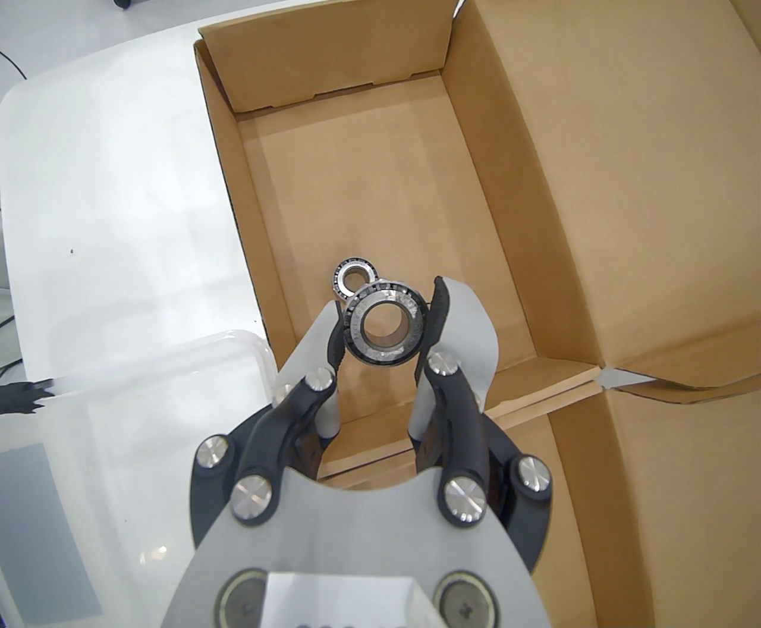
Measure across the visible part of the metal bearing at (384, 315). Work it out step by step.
Physical size ≈ 3.6 cm
Endpoints: (376, 365), (391, 281)
Size in pixels = √((391 − 376)² + (365 − 281)²) = 85 px
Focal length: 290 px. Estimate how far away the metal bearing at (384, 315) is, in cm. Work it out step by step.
Depth = focal length × physical size ÷ size in pixels = 290 × 3.6 ÷ 85 = 12.3 cm
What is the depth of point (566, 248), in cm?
19.1
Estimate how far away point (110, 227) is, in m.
0.24
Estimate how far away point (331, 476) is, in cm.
16.7
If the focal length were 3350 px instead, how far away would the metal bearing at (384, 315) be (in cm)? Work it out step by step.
Depth = focal length × physical size ÷ size in pixels = 3350 × 3.6 ÷ 85 = 141.9 cm
